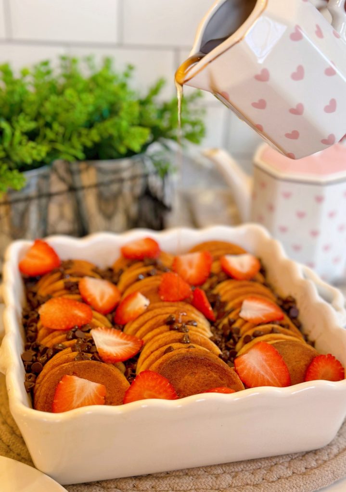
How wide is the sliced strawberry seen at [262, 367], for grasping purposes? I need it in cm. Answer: To fit around the sliced strawberry seen at [262, 367], the fingers should spread 3.1 centimetres.
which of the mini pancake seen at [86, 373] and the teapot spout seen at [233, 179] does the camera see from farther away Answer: Of the two, the mini pancake seen at [86, 373] and the teapot spout seen at [233, 179], the farther is the teapot spout.
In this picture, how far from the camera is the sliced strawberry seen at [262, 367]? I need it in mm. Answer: The camera is separated from the sliced strawberry seen at [262, 367] by 566 millimetres.
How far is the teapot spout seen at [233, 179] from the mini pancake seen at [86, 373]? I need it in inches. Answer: In the real scene, the teapot spout seen at [233, 179] and the mini pancake seen at [86, 373] are separated by 12.0 inches, point to point.
